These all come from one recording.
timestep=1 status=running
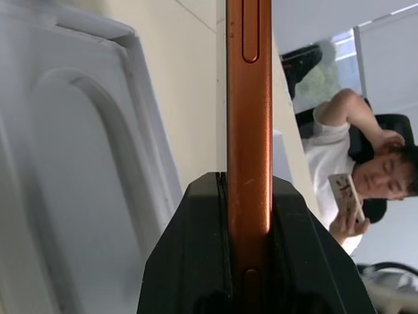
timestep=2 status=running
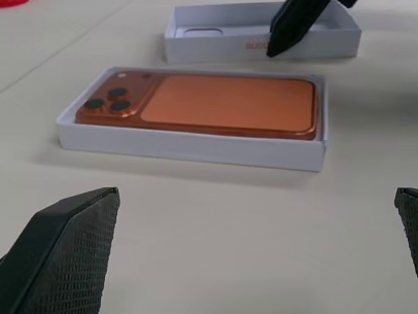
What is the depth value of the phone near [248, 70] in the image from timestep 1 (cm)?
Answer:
6.8 cm
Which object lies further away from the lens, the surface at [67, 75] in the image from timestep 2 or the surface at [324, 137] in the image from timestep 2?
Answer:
the surface at [67, 75] in the image from timestep 2
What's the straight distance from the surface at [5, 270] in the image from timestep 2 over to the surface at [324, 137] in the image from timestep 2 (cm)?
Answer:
20.2 cm
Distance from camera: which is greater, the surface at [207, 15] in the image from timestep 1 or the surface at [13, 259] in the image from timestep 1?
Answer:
the surface at [207, 15] in the image from timestep 1
